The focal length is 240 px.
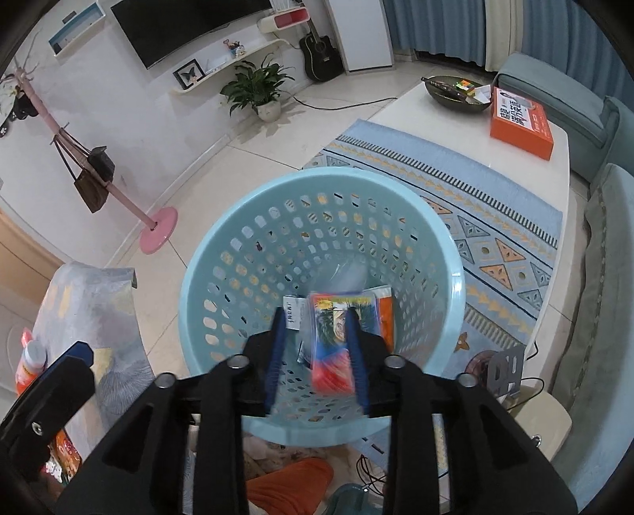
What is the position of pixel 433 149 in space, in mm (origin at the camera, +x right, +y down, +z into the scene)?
(321, -300, 574)

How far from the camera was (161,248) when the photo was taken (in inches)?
51.32

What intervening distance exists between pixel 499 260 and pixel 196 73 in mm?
1900

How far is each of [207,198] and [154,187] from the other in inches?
19.98

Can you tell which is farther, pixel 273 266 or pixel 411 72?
pixel 411 72

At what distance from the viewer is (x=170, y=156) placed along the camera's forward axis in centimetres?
140.6

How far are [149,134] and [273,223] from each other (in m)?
1.594

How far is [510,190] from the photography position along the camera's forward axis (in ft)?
1.490

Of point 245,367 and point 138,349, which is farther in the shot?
point 138,349

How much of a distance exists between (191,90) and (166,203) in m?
0.851

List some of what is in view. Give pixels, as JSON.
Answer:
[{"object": "blue card box", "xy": [333, 340]}]

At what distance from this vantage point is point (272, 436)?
143mm

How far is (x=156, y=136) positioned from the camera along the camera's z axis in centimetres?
123.8

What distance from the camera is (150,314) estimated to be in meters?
1.082

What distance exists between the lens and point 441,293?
0.176 m

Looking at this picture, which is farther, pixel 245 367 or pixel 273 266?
pixel 273 266

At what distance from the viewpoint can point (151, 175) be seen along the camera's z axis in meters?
1.364

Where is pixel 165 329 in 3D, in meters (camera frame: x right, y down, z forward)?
(-0.752, 0.358, 1.006)
